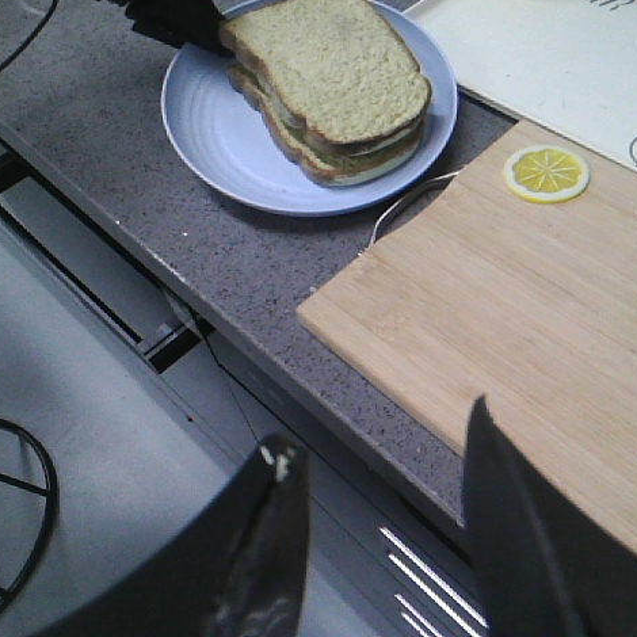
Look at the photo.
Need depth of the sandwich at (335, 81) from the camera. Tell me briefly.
The sandwich at (335, 81) lies at roughly 49.3 cm from the camera.
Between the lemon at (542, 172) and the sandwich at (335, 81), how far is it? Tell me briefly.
Between the sandwich at (335, 81) and the lemon at (542, 172), the distance is 16.5 cm.
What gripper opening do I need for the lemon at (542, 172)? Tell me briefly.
The estimated width of the lemon at (542, 172) is 5.8 cm.
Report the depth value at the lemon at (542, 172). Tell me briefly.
The lemon at (542, 172) appears at a camera distance of 46.7 cm.
